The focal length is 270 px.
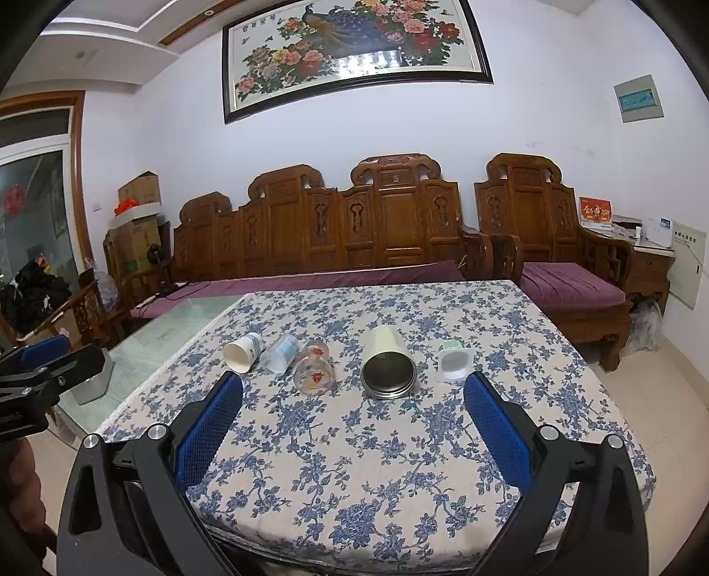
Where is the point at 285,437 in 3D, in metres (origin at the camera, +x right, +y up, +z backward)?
(-0.103, -0.212, -0.368)

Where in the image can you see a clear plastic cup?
(278,352)

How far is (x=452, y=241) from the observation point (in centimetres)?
144.5

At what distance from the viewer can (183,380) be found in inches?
20.52

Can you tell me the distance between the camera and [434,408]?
1.287ft

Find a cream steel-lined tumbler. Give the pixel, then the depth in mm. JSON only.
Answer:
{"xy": [388, 365], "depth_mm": 453}

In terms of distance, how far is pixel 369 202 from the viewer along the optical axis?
4.995 ft

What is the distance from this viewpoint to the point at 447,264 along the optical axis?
1.408m

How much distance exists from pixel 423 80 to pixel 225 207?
62.47 inches

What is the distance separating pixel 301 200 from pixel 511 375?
4.999 feet

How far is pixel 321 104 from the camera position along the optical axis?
1.392 m

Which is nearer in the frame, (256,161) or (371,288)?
(371,288)

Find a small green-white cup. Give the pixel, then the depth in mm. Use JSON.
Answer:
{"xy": [454, 361], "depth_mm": 435}

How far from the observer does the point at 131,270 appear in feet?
5.133

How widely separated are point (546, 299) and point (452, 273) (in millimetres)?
519

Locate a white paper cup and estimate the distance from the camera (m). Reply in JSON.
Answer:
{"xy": [241, 352], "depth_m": 0.530}

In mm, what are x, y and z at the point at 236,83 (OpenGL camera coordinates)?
(-839, 1559, -1382)

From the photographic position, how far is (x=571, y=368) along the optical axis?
38.8 centimetres

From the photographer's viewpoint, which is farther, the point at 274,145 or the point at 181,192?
the point at 181,192

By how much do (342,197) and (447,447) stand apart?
148.6 centimetres

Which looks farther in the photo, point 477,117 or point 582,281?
point 477,117
